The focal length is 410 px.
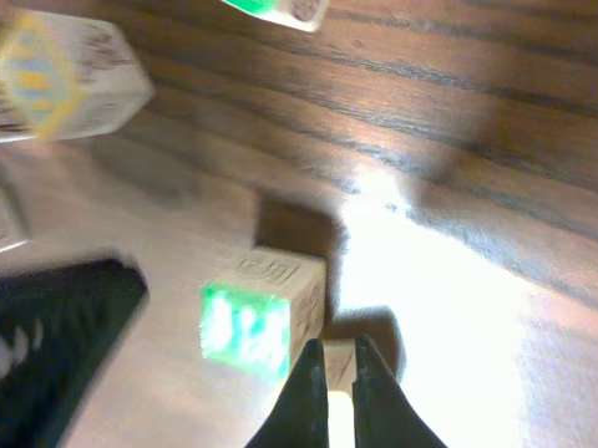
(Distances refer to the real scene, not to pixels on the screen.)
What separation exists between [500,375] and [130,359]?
0.172 metres

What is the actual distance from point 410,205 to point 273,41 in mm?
66

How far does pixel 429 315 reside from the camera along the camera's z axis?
5.17 inches

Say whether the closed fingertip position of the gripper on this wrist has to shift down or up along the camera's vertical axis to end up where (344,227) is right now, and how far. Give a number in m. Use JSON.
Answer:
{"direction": "up", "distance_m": 0.033}

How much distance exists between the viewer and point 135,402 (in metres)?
0.220

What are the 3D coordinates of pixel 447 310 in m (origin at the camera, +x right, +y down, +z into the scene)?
(0.048, 0.028, 0.128)

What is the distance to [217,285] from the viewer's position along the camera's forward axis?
0.417 feet

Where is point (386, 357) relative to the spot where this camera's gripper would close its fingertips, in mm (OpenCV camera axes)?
(25, 14, 49)

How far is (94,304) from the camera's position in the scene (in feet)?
0.410

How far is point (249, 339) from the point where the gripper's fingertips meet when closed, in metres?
0.039

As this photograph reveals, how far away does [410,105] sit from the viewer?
0.114 metres

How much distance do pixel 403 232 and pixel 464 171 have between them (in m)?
0.027

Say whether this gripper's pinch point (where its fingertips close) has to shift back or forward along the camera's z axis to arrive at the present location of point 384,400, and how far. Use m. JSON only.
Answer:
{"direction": "back", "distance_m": 0.031}

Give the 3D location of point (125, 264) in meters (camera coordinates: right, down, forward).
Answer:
(-0.057, 0.013, 0.136)

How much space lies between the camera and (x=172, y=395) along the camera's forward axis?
204mm

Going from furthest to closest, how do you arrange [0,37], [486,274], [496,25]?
[0,37], [486,274], [496,25]

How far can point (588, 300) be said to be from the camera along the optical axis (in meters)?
0.109

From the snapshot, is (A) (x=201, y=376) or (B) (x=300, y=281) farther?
(A) (x=201, y=376)

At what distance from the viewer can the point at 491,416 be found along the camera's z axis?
133 millimetres

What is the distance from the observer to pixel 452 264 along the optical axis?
12.3cm

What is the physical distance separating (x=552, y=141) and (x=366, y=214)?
0.056 m

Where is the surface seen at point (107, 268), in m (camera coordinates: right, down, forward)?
(-0.060, 0.014, 0.131)

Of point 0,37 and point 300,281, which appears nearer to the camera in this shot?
point 300,281

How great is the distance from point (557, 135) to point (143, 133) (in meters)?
0.140

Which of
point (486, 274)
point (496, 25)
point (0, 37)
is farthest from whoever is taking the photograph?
point (0, 37)

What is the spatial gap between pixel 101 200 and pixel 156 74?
65mm

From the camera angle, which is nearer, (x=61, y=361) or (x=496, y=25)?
(x=496, y=25)
